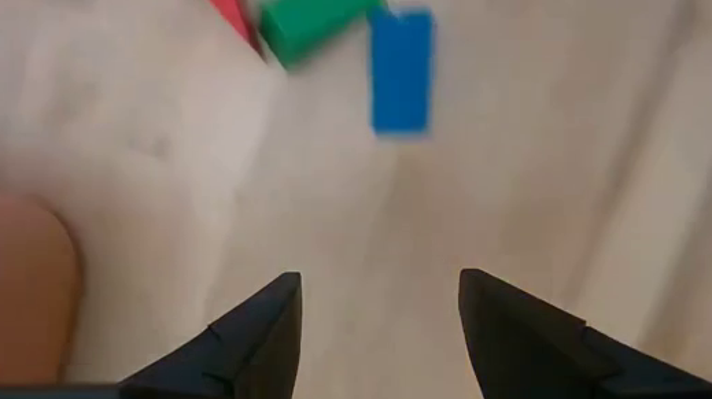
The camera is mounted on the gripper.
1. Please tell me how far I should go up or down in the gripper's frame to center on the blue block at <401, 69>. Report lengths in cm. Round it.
The up/down move of the end effector in its own frame that lines it up with the blue block at <401, 69> is 5 cm up.
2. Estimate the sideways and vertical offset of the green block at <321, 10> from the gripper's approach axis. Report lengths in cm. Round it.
It's 2 cm left and 8 cm up in the gripper's frame.
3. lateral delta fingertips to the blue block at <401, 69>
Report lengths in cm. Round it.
Should be 2 cm right.
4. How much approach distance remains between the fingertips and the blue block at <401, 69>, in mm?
Approx. 140 mm.
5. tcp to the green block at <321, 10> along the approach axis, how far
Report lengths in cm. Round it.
Around 14 cm forward.
